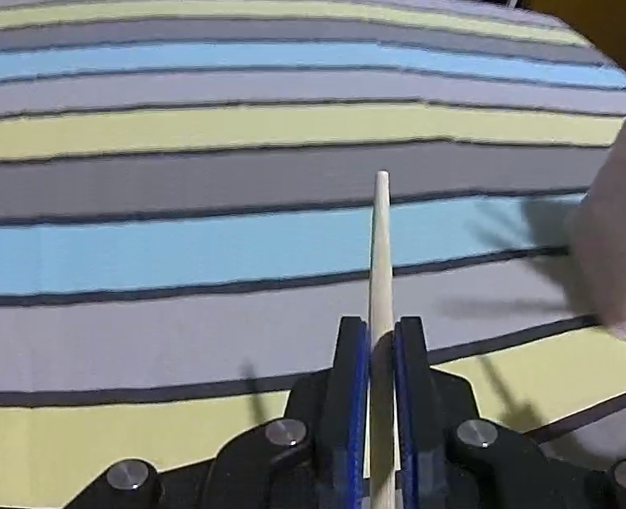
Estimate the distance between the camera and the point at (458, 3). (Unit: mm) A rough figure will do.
567
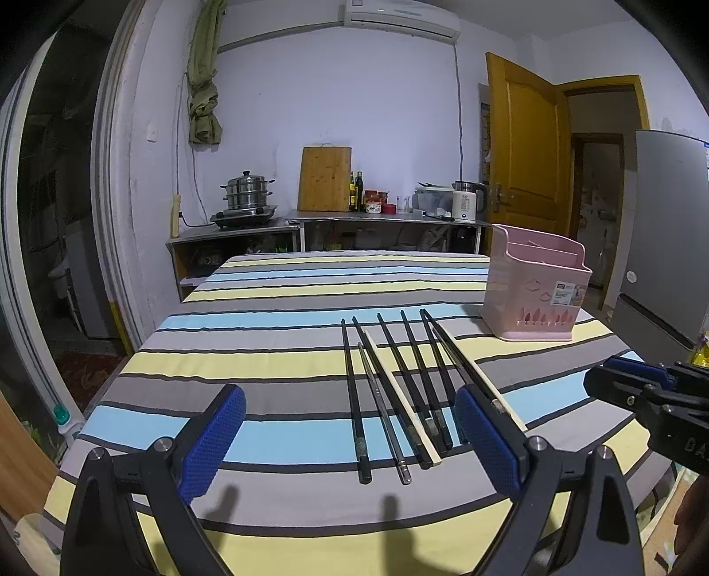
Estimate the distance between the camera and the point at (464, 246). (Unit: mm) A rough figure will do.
1699
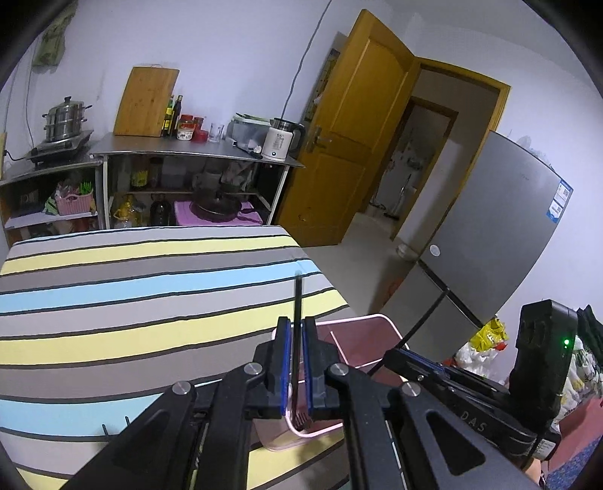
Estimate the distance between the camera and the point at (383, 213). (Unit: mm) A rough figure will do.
3567
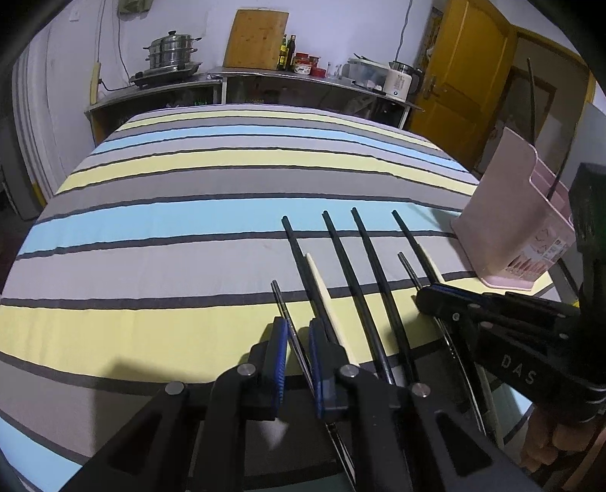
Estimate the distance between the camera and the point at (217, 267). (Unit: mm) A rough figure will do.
145
